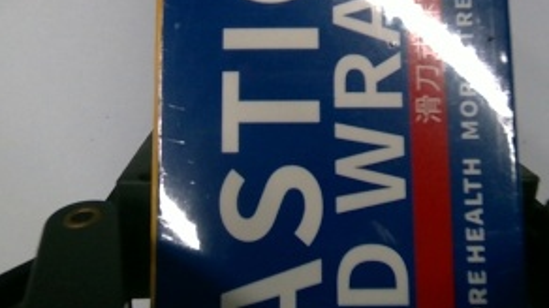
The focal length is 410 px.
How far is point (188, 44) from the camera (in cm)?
7.1
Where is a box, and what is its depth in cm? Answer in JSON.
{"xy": [339, 192], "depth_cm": 6.7}
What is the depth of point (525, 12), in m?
0.214
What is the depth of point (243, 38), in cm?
7.1
